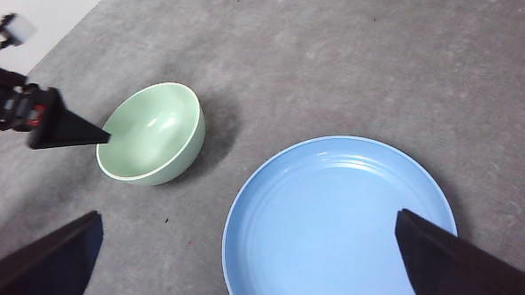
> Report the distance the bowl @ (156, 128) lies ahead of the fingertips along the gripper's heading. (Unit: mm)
392
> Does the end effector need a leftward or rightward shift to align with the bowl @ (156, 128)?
left
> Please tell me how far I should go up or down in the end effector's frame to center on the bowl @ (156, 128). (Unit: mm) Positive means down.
123
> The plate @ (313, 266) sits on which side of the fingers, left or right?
right
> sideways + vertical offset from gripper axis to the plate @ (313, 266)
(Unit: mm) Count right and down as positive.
57, 170
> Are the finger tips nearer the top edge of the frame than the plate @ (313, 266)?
yes
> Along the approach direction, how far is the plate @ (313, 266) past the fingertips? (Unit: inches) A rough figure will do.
7
